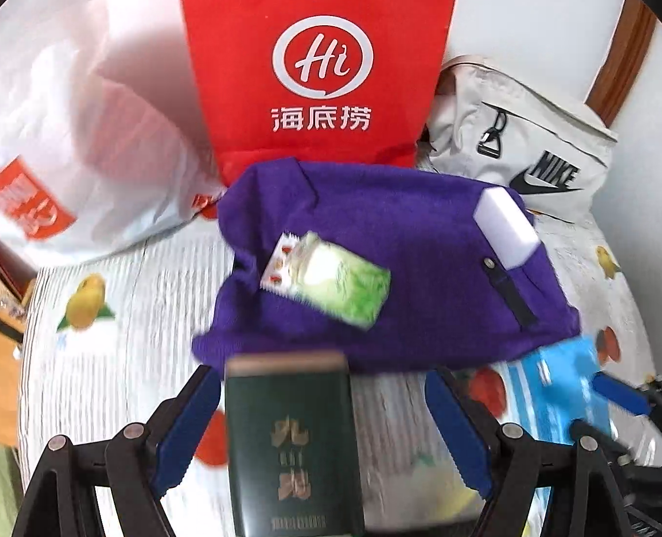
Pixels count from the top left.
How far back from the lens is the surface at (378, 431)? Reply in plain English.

Around 21.1 cm.

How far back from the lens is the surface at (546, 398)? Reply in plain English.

Around 18.4 cm.

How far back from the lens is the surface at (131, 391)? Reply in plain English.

Around 20.3 cm.

